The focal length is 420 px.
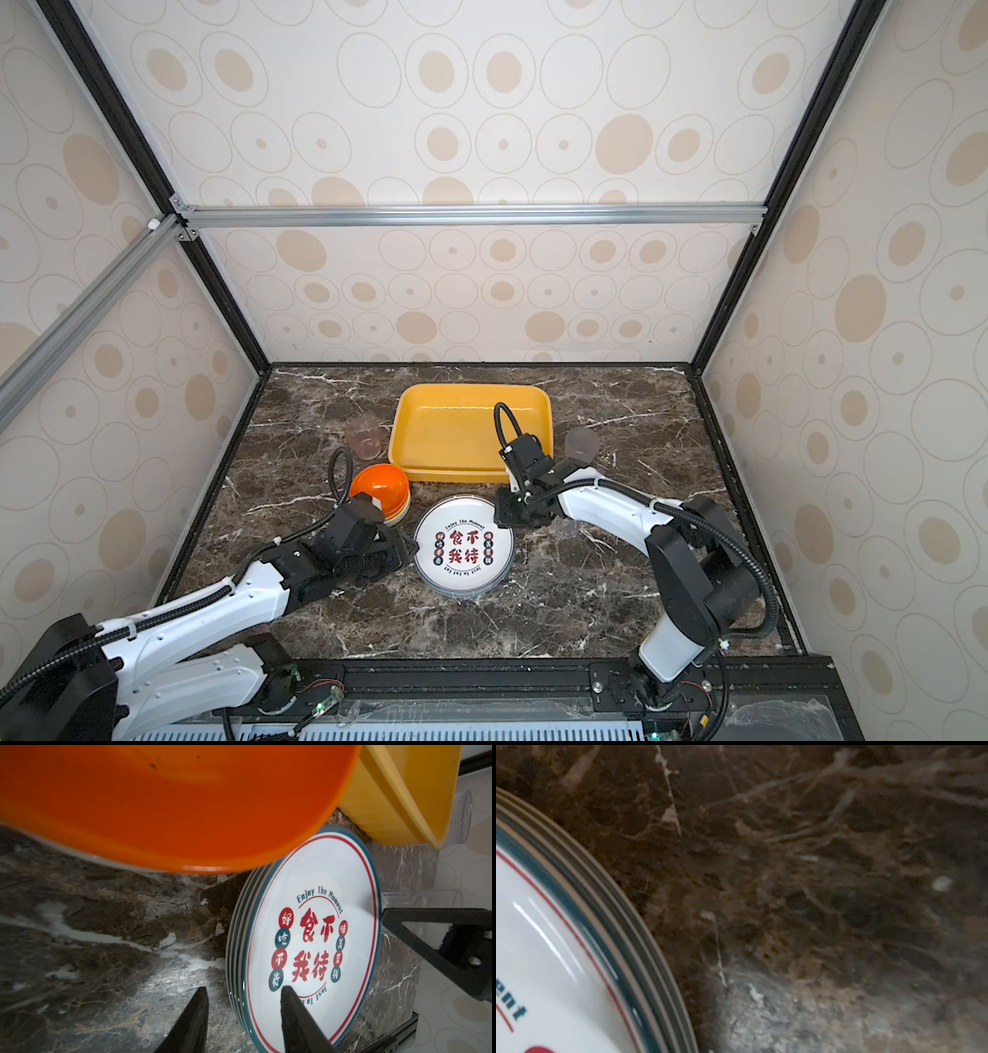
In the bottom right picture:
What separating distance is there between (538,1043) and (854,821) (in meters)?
0.109

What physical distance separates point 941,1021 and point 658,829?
93 mm

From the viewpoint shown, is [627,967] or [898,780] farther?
[898,780]

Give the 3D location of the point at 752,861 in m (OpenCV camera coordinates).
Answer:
(0.002, -0.011, 0.130)

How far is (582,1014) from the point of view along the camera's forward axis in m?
0.107

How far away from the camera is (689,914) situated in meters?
0.135

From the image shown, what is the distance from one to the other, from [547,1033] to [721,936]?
0.060 m

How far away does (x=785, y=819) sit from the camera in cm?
12.7

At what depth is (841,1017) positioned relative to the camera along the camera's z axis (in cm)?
13.9

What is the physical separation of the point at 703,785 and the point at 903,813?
5.2cm

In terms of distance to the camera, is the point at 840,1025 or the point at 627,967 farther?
the point at 840,1025

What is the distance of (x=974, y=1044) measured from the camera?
13.8cm

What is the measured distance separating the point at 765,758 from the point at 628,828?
0.149ft

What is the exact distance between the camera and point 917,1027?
0.138 m

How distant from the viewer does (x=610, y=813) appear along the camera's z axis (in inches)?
5.07

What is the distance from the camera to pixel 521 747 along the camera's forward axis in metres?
0.125

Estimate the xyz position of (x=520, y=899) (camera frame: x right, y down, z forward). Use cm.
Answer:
(-5.6, 0.0, 9.6)

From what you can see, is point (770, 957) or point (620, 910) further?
point (770, 957)

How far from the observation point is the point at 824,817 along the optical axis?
126mm

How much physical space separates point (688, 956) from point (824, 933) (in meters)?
0.041

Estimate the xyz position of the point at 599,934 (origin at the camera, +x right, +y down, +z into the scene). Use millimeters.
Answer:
(-34, 8, 95)
